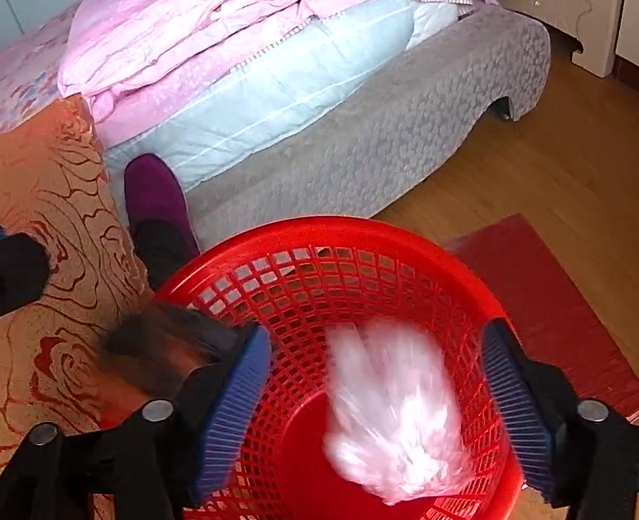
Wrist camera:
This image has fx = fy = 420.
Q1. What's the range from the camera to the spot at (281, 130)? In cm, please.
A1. 75.6 centimeters

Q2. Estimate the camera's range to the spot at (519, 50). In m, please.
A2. 0.801 meters

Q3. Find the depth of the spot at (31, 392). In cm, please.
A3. 15.7 centimeters

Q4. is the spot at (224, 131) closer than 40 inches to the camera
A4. yep

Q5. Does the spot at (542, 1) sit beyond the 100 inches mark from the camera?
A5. nope

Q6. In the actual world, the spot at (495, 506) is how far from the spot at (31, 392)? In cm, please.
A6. 20.3 centimeters

